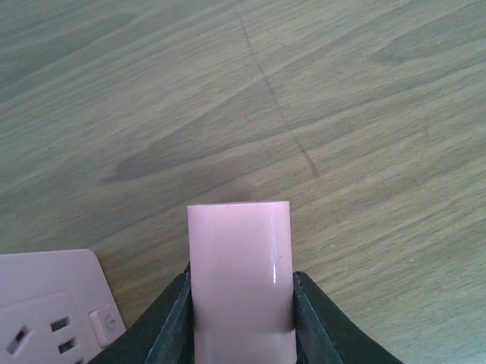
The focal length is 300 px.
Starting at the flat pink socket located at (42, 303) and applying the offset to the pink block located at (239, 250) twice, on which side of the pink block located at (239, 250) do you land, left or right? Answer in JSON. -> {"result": "right"}
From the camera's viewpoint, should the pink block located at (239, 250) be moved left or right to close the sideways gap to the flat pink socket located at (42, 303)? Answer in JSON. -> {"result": "left"}
